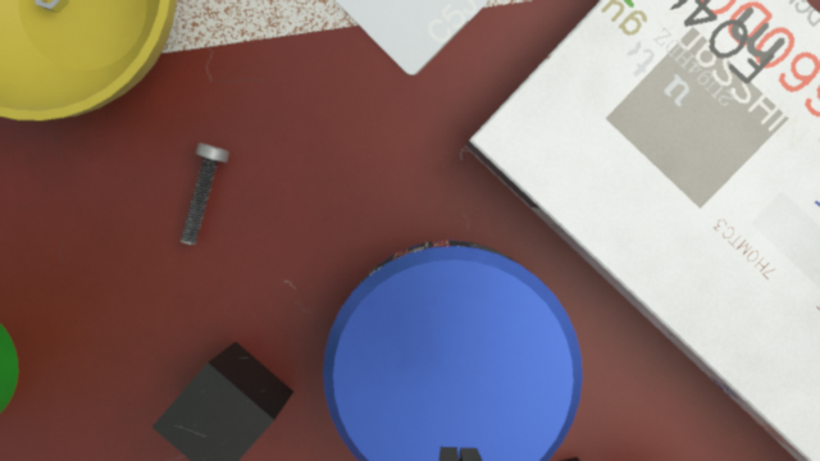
Query: Horizontal alignment with the cube seen at (224, 407) requires moving which way, left or right? Return JSON.
Result: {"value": "left"}
Query: Horizontal alignment with the bolt requires moving which way, left or right? Return JSON.
Result: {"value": "left"}
Query: Horizontal alignment with the point at (604, 227) requires moving which way, left or right? Return JSON.
Result: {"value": "right"}
Query: Horizontal alignment with the box seen at (689, 183) requires moving which way, left or right? Return JSON.
Result: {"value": "right"}
Query: Horizontal alignment with the point at (376, 310) requires moving which way, left or right? Return JSON.
Result: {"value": "left"}
Query: Horizontal alignment with the point at (399, 128) requires moving which way, left or right? Return JSON.
Result: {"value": "left"}
Query: How far ahead of the fingertips, along the gripper's axis, is the cube seen at (224, 407)? Use centimeters. Return JSON.
Result: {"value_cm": 4.9}
Query: Are you pointing at the can closely enough that the miss is under 2.7 centimetres? Return JSON.
Result: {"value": true}
